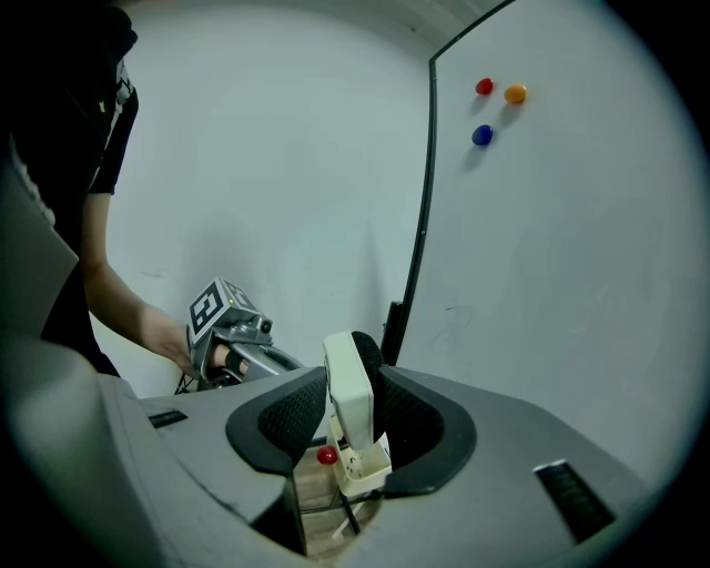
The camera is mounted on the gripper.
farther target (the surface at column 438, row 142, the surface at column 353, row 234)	The surface at column 353, row 234
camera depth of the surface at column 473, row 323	14.8 cm
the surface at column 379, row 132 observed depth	65.6 cm
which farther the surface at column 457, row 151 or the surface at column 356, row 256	The surface at column 356, row 256
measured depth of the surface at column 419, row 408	6.3 cm
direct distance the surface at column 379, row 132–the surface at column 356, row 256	63.5 cm
